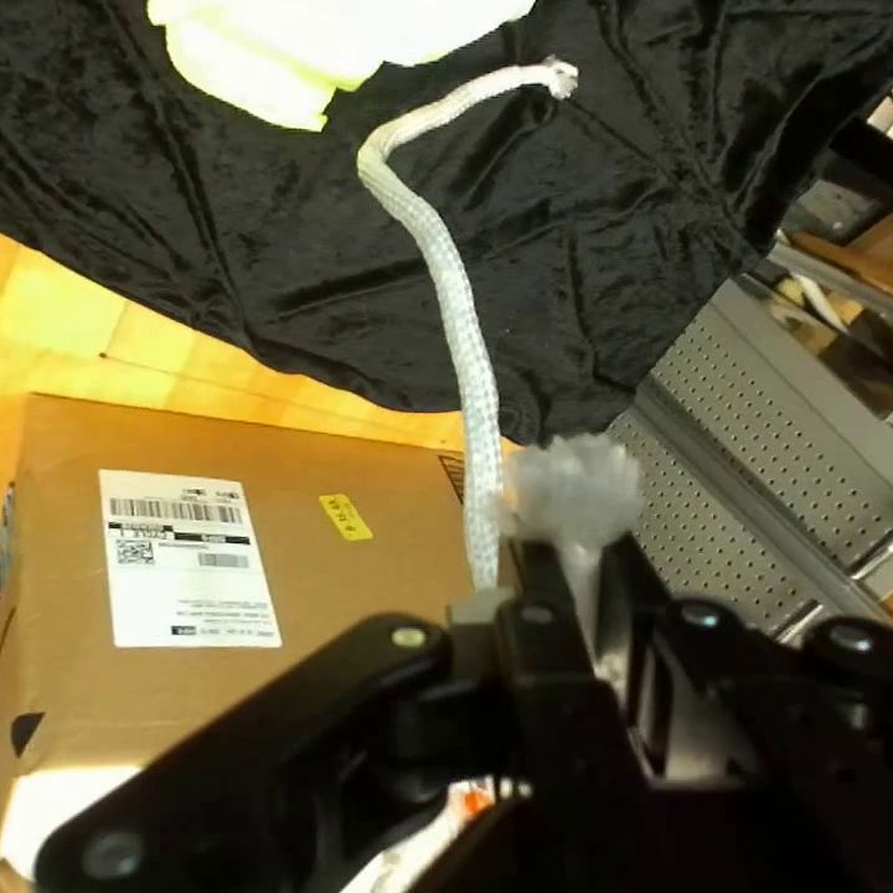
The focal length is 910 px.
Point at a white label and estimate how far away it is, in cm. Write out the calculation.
Pixel: (191, 597)
Endpoints: (107, 558), (259, 558)
Apparent size = 259 - 107 = 152 px
True size ≈ 9.9 cm
Depth = focal length × true size / apparent size = 910 × 9.9 / 152 = 59.3 cm
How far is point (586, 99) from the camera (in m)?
0.63
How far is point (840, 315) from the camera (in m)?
1.89
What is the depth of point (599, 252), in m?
0.72
